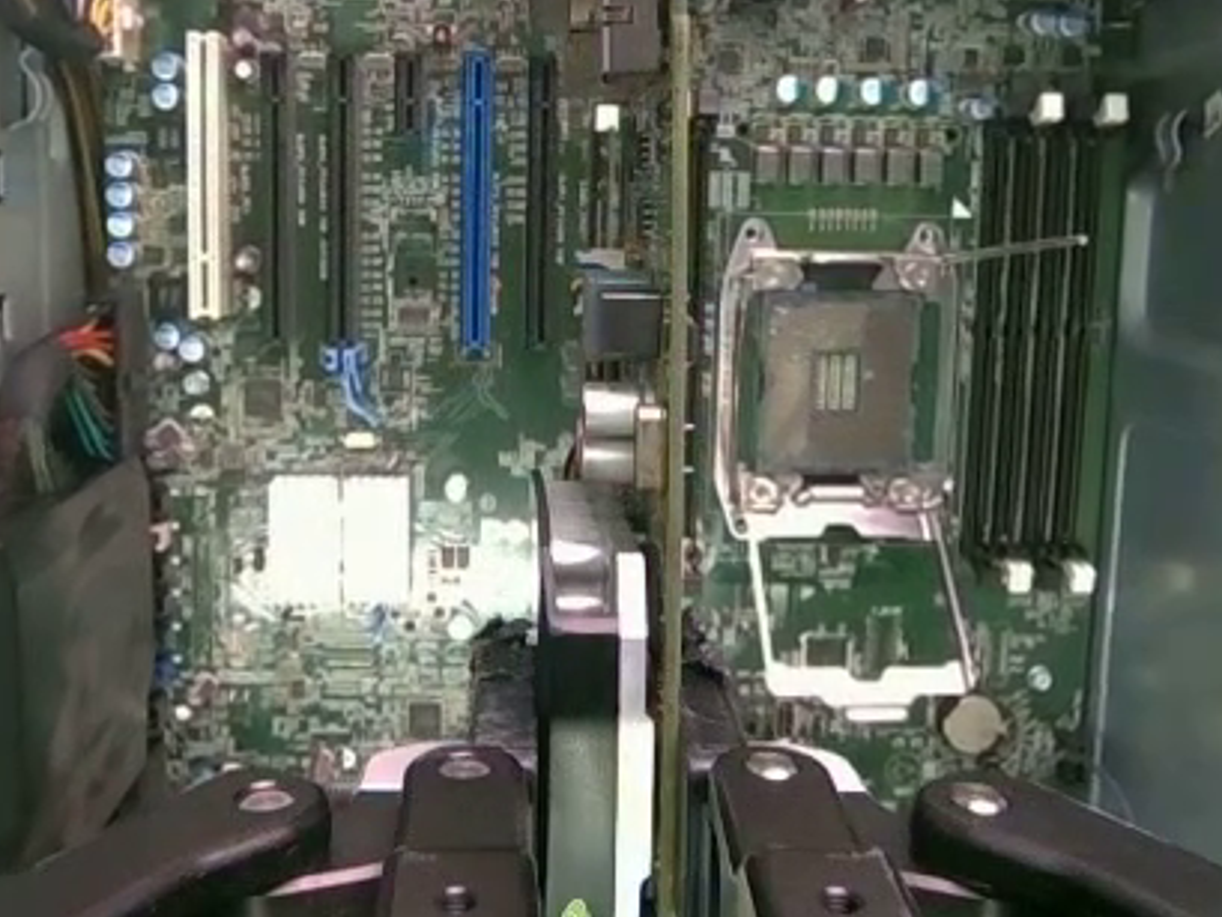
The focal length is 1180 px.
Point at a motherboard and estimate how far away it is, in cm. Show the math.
Location: (389, 228)
Edge pixels: (151, 362), (1109, 325)
Span in pixels = √((1109 − 151)² + (362 − 325)²) = 959 px
Real span ≈ 30.3 cm
Depth = focal length × real span ÷ span in pixels = 1180 × 30.3 ÷ 959 = 37.3 cm
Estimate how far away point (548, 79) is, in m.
0.361
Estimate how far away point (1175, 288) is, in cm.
34.8
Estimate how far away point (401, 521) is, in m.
0.373
